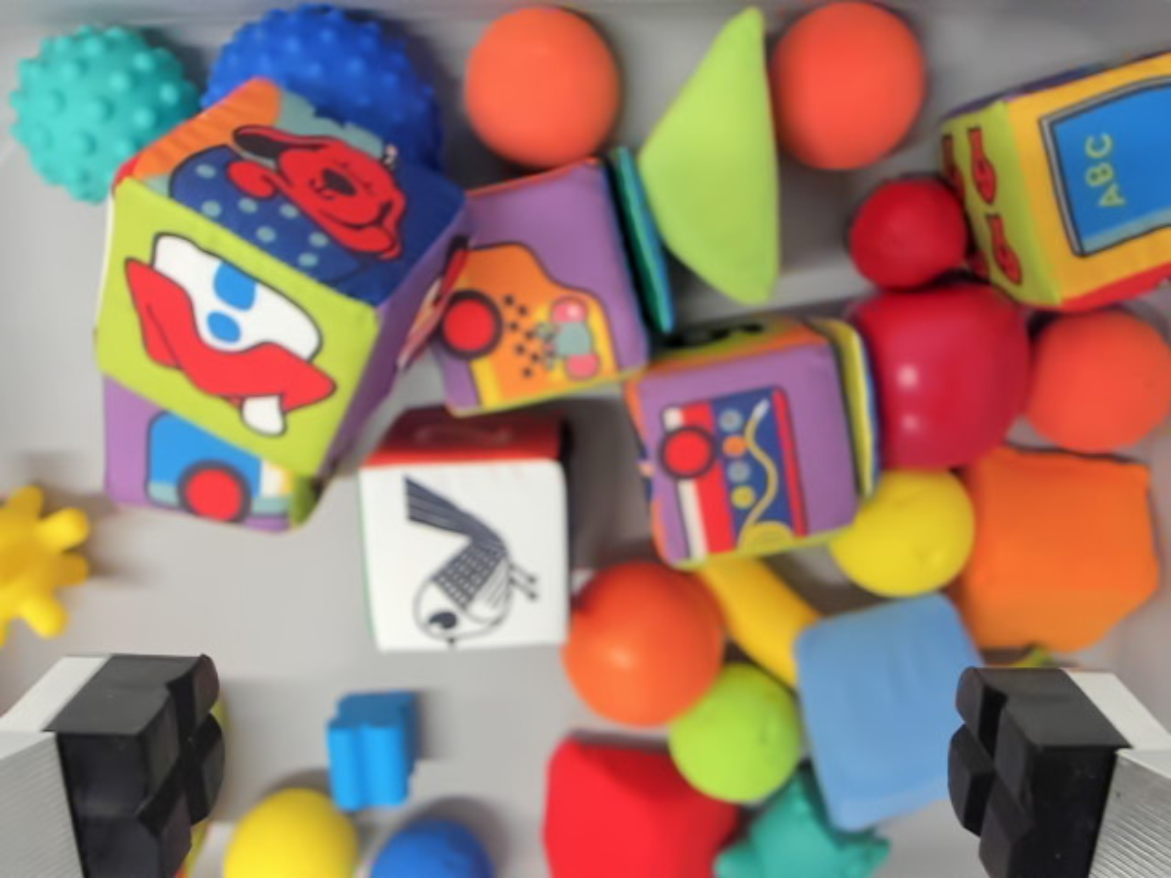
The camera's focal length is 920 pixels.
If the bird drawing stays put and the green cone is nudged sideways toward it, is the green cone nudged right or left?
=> left
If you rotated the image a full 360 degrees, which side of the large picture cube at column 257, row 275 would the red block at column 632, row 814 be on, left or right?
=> right
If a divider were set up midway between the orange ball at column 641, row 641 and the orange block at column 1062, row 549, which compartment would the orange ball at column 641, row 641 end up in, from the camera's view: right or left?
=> left
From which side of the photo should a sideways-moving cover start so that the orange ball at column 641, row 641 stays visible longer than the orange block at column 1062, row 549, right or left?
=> right
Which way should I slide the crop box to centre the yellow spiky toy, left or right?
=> left
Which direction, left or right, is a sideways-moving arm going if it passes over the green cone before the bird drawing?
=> left
